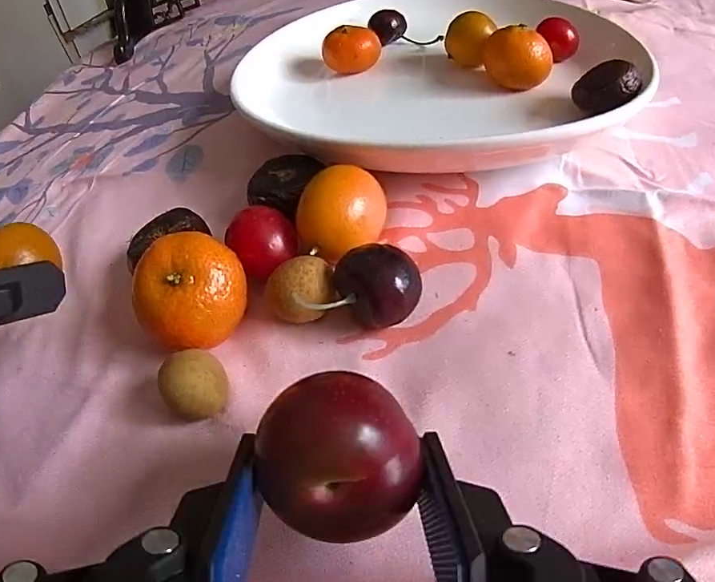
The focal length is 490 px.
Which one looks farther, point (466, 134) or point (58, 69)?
point (58, 69)

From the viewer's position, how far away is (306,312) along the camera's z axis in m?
0.17

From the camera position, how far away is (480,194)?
217mm

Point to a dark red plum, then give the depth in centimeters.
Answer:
[339, 454], 9.8 centimeters

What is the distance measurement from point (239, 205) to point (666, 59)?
32.2 cm

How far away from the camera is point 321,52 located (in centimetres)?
30.4

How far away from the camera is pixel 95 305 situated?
0.21 metres

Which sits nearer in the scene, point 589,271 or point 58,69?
point 589,271

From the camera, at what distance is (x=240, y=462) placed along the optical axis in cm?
10.3

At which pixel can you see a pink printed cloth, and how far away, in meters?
[709, 280], 0.159 meters

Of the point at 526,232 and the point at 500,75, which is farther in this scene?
the point at 500,75

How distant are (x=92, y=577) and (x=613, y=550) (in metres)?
0.13

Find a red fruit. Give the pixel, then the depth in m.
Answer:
(261, 241), 0.189 m

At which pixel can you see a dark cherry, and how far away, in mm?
(378,284), 162 mm

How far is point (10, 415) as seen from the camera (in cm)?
17.5

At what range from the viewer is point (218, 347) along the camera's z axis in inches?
7.19

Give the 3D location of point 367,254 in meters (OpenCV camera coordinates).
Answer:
(0.003, -0.012, 0.168)

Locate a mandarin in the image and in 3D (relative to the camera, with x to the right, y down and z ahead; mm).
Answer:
[189, 288], at (-58, -1, 163)

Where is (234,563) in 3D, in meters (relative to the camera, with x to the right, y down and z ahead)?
(-0.022, 0.049, 0.078)

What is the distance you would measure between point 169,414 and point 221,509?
3.54 inches

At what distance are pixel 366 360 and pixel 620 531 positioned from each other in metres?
0.10

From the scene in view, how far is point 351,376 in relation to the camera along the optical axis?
4.48 inches
